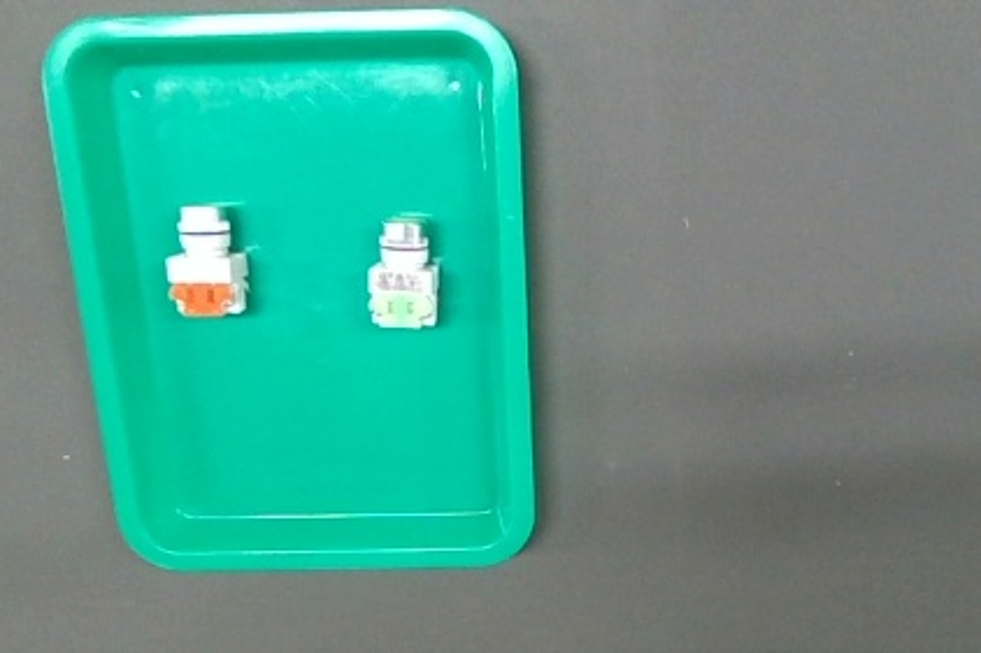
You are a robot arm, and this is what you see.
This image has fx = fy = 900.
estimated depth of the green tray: 577 mm
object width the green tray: 263 mm
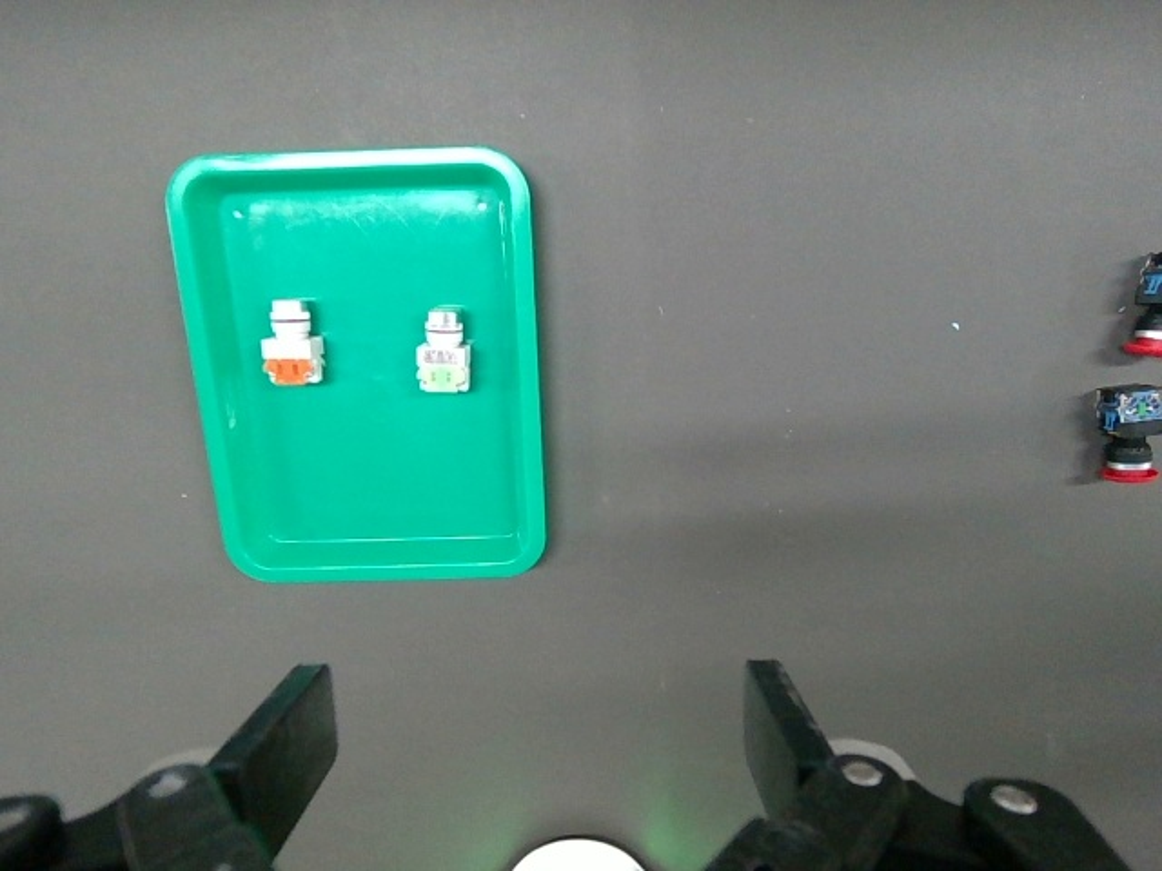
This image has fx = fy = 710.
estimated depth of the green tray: 584 mm
